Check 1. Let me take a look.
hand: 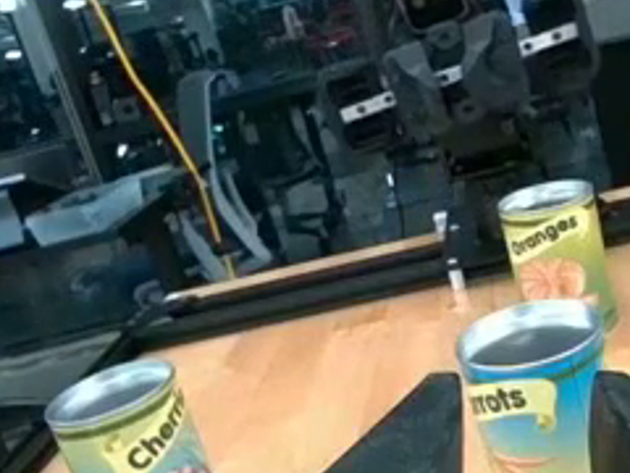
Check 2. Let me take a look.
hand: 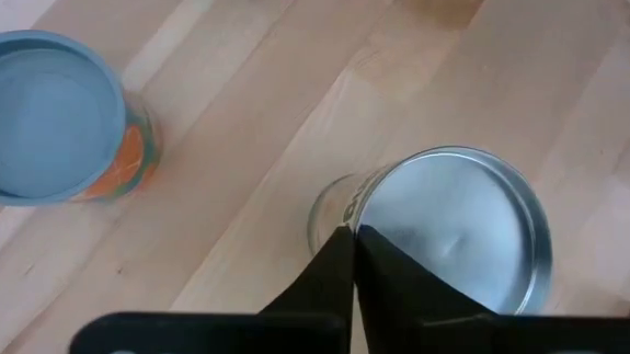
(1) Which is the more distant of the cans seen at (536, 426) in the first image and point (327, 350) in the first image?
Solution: point (327, 350) in the first image
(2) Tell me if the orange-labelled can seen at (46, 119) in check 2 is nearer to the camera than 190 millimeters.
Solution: yes
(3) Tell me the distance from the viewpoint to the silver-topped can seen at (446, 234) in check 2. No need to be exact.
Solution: 119 millimeters
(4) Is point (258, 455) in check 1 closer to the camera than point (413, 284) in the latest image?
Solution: no
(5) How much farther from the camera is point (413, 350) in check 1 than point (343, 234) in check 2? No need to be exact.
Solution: 547 millimeters
